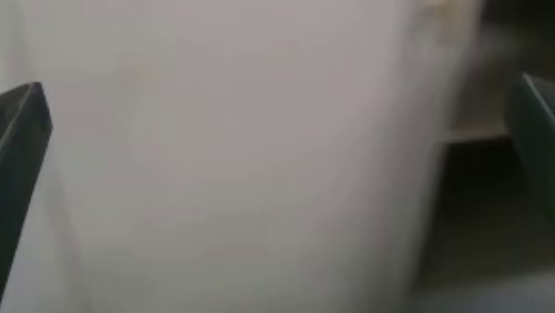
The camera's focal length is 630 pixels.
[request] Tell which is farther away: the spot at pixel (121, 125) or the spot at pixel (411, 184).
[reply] the spot at pixel (411, 184)
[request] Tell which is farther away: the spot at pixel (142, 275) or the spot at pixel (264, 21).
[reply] the spot at pixel (142, 275)
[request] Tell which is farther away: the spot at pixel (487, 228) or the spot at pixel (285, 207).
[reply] the spot at pixel (487, 228)
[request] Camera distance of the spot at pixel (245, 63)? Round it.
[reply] 55 centimetres
